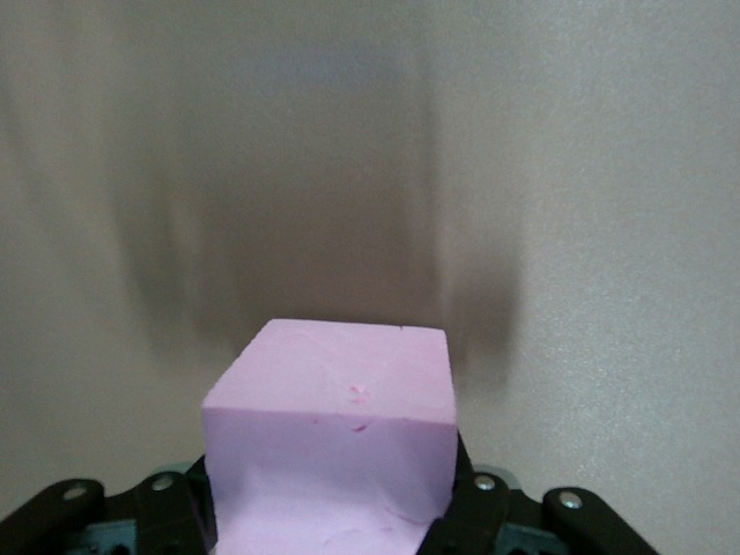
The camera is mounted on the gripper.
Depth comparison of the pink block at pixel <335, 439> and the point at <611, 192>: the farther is the point at <611, 192>.
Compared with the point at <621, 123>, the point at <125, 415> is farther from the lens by 6.1 centimetres.
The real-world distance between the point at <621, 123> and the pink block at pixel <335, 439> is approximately 12.3 centimetres.
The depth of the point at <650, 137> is 13.3 centimetres.
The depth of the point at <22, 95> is 17.2 centimetres.
